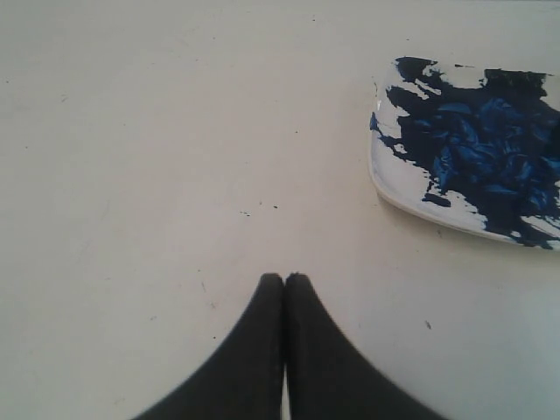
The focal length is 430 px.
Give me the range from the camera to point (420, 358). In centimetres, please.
23.7 cm

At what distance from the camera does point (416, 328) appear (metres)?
0.249 m

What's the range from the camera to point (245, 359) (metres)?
0.076 m

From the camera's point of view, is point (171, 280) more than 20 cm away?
yes

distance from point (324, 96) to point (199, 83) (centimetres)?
13.2 cm

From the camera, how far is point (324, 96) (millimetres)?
440 mm

